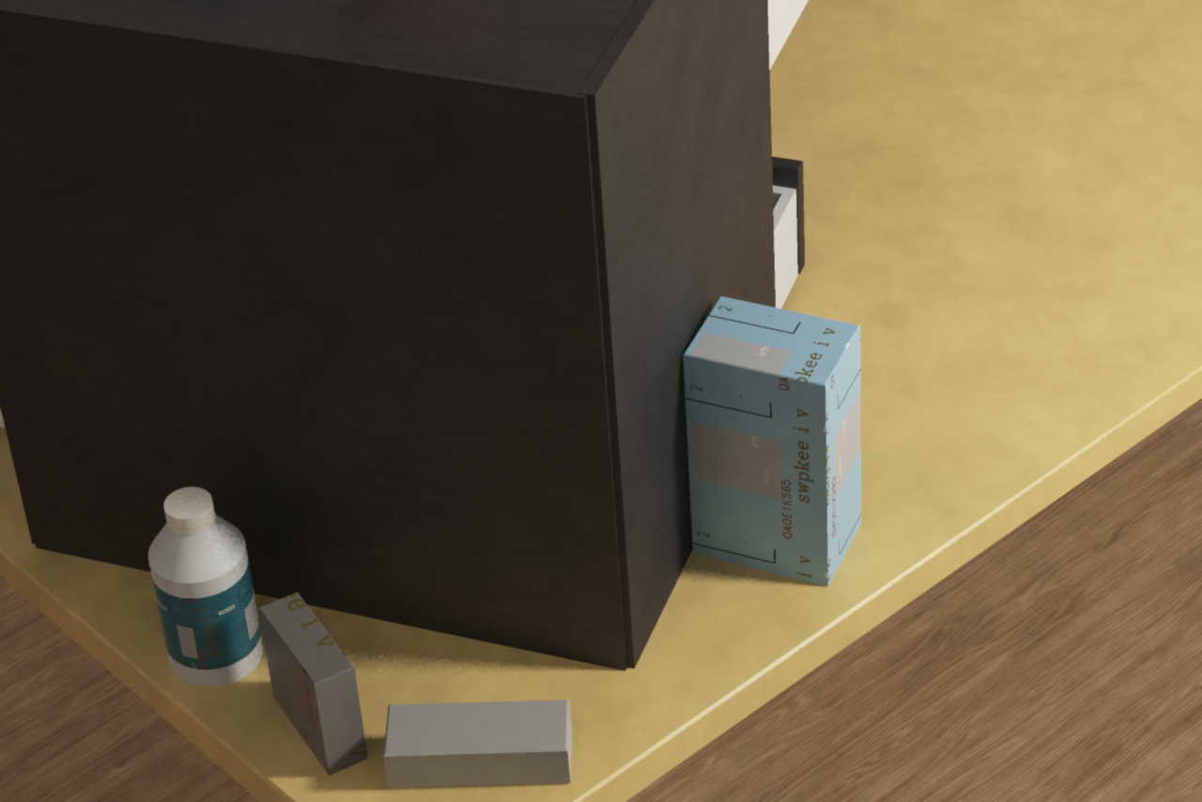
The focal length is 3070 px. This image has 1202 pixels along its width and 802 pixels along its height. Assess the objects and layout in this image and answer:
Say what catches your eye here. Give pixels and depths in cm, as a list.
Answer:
- bottle (205, 593): 190.5 cm

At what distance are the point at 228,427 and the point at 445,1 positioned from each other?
0.334m

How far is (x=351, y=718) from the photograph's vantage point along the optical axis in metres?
1.870

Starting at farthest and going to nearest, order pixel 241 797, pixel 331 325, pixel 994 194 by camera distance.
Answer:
pixel 241 797 → pixel 994 194 → pixel 331 325

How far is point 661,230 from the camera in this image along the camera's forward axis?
6.023 ft

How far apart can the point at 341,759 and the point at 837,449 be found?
367 millimetres

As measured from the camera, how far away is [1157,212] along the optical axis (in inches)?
90.22

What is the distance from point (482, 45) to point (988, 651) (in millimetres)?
1493

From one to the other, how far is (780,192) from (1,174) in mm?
592

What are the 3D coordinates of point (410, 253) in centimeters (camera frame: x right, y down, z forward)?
(-11.1, -8.6, 178.5)

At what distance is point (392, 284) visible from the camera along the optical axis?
71.09 inches

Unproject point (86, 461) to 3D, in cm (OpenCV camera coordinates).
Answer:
(-33.4, 3.9, 199.6)

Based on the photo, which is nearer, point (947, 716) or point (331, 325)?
point (331, 325)

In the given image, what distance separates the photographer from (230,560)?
1907 millimetres

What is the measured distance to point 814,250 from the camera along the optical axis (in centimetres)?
227.9

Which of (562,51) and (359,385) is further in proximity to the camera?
(359,385)

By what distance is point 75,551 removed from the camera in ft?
6.747

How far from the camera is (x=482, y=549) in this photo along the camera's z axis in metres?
1.920
